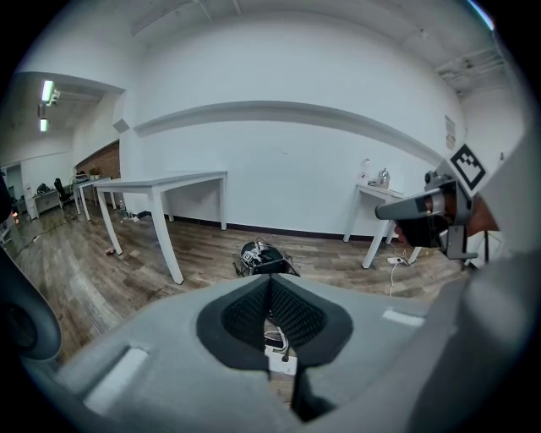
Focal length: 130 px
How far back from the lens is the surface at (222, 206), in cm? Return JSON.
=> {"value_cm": 154.8}
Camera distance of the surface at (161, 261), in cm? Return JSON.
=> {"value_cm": 95.5}
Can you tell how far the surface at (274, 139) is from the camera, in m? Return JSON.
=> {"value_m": 1.276}
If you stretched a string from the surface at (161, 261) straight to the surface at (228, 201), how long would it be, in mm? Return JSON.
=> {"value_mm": 1005}
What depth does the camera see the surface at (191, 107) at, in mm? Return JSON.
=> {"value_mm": 1069}
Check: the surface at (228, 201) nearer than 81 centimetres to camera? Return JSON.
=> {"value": false}
